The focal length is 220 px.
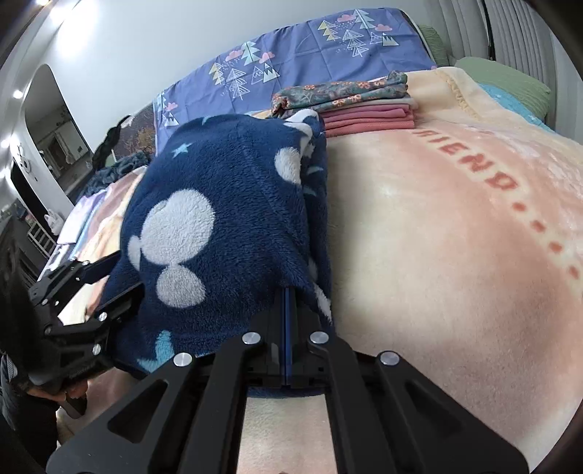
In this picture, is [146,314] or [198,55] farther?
[198,55]

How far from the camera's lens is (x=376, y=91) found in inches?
9.19

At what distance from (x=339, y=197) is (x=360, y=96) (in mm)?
171

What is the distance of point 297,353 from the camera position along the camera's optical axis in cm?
7.1

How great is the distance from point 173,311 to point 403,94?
337 millimetres

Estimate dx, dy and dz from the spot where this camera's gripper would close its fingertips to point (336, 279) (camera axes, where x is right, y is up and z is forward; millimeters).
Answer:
(30, 9, 13)

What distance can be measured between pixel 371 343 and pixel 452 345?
0.046 metres

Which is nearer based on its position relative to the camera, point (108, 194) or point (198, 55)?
point (108, 194)

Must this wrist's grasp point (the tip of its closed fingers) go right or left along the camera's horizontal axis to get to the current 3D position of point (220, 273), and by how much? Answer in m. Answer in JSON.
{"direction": "left", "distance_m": 0.036}

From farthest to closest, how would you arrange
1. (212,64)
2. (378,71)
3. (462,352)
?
1. (212,64)
2. (378,71)
3. (462,352)

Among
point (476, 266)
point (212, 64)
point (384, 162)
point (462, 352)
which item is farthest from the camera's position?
point (212, 64)

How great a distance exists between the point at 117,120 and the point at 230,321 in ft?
6.099

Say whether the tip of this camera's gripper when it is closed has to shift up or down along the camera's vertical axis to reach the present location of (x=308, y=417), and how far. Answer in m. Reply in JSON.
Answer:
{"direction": "down", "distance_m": 0.060}

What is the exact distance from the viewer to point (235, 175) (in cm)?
12.7

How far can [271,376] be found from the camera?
62mm

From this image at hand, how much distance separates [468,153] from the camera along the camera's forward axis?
0.507 ft

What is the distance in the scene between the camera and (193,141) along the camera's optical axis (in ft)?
0.536

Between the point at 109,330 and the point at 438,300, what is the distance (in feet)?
0.670

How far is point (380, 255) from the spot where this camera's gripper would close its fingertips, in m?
0.065

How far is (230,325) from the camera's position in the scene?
0.101m

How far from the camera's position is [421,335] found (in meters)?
0.096

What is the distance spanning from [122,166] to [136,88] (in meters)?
0.580

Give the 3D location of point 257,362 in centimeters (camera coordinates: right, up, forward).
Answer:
(-1.0, -4.2, 6.7)

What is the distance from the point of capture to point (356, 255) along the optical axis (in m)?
0.147

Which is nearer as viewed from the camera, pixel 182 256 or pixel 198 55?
pixel 182 256

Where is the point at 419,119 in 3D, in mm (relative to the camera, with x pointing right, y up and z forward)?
(204, 185, 269)

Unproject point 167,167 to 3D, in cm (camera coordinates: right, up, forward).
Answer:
(-9.8, 5.6, 15.4)
